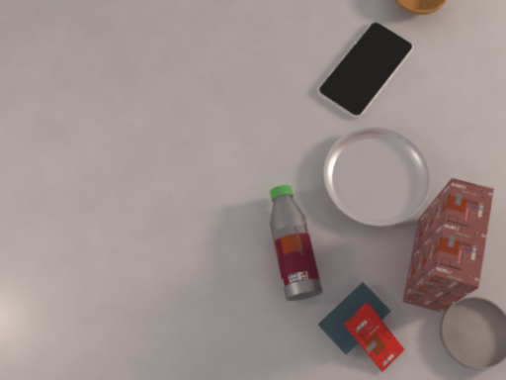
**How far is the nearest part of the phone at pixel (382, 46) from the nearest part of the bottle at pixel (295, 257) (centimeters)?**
15 cm

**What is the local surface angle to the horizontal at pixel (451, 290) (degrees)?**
90 deg

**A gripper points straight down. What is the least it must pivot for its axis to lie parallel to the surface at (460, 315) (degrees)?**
90 deg

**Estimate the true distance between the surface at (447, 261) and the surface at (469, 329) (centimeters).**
17 cm

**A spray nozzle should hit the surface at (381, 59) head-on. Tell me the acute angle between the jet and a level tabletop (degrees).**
90 deg

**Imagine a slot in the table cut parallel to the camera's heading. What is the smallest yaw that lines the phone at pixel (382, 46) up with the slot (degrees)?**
34 deg

